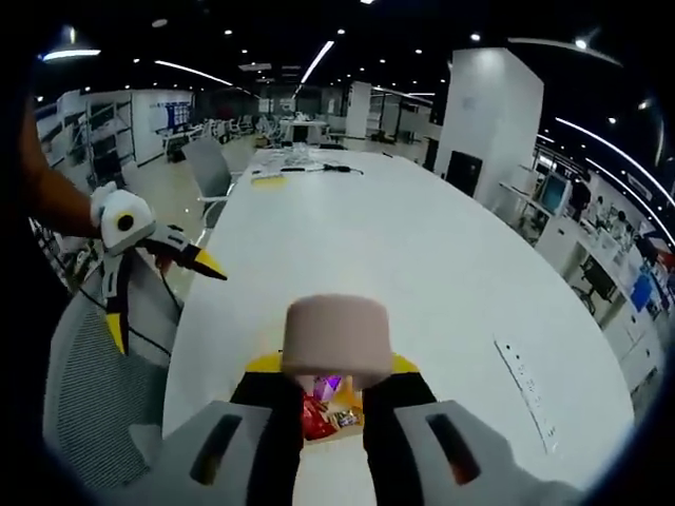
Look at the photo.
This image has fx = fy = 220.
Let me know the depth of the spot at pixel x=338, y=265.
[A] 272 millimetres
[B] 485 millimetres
[B] 485 millimetres
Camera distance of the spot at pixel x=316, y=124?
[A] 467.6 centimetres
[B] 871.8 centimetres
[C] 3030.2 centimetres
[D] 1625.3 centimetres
[A] 467.6 centimetres
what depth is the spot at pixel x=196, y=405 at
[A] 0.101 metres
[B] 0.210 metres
[B] 0.210 metres
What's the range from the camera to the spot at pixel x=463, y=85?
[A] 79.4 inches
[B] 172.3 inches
[A] 79.4 inches
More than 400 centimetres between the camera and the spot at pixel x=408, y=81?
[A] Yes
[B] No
[A] Yes
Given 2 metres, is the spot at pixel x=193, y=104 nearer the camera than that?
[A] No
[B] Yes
[A] No
